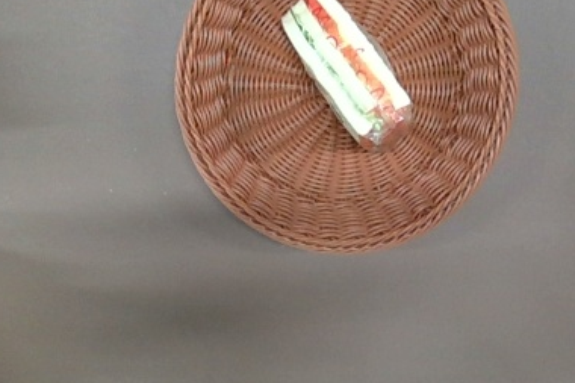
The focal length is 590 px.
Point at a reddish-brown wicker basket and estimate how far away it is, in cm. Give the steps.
Position in the image: (250, 135)
Edge pixels: (176, 76), (518, 76)
Span in the image = 518 - 176 = 342 px
Actual span ≈ 28.9 cm
Distance = focal length × actual span / span in the image = 590 × 28.9 / 342 = 49.9 cm
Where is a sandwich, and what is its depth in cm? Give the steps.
Position in the image: (347, 67)
Edge pixels: (318, 86), (373, 46)
Span in the image = √((373 - 318)² + (86 - 46)²) = 68 px
Actual span ≈ 5.2 cm
Distance = focal length × actual span / span in the image = 590 × 5.2 / 68 = 45.1 cm
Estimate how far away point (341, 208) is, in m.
0.564
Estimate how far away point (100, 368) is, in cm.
62.8
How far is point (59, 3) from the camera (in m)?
0.528
